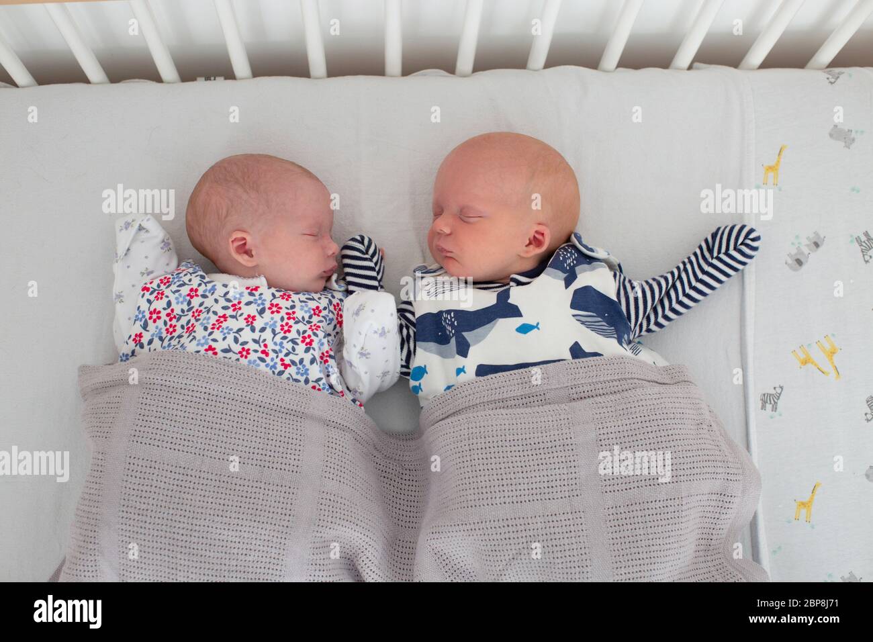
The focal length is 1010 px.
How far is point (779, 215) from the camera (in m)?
0.851
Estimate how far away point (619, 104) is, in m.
0.874
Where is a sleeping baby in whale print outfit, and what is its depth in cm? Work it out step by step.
Pixel: (533, 273)
Edges: (410, 279), (753, 255)
Span in pixels = √((753 − 410)² + (279 − 255)²) = 344 px
Physical span ≈ 27.1 cm
Distance from the camera = focal length × physical span ÷ span in pixels = 1010 × 27.1 ÷ 344 = 79.6 cm
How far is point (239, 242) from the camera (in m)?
0.789
